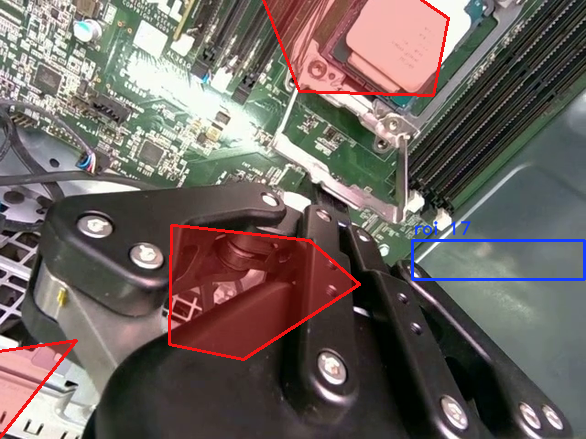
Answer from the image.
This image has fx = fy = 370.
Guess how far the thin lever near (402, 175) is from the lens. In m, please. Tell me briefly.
The camera is 0.189 m from the thin lever near (402, 175).
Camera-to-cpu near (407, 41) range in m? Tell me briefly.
It's about 0.158 m away.
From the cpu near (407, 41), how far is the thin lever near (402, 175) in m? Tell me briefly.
The distance is about 0.064 m.
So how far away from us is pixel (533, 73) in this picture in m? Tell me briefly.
Roughly 0.170 m.
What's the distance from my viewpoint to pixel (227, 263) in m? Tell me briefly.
About 0.113 m from the camera.
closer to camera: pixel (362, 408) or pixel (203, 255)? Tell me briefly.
That would be pixel (362, 408).
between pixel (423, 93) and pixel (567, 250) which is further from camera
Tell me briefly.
It's pixel (423, 93).
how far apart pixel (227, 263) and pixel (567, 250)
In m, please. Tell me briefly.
About 0.136 m, straight-line.
